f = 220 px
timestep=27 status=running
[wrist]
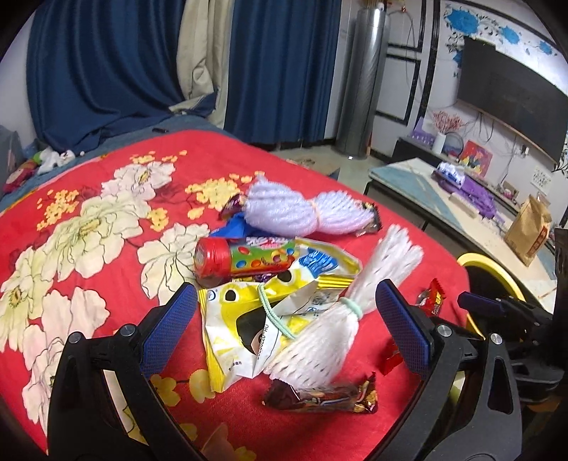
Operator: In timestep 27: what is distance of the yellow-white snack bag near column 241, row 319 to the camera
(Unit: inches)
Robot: 4.7
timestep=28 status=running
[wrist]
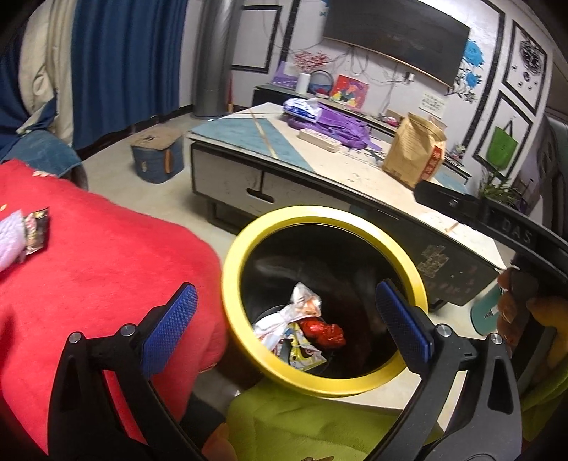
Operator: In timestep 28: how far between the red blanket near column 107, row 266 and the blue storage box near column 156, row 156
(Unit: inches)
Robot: 43.1
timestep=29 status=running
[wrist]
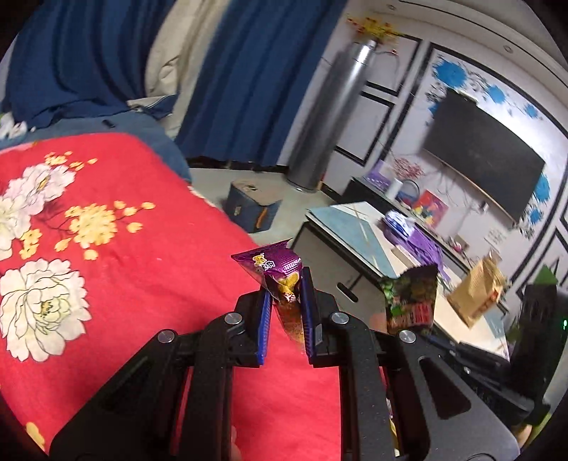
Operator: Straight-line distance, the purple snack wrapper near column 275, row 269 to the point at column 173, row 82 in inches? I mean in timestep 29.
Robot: 60.7
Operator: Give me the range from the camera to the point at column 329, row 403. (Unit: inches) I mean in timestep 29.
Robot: 5.4
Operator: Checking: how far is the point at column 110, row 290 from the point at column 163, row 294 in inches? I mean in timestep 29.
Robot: 2.1
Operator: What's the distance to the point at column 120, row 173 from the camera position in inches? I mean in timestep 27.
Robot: 12.2
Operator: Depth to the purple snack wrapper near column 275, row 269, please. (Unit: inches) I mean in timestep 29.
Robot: 4.0
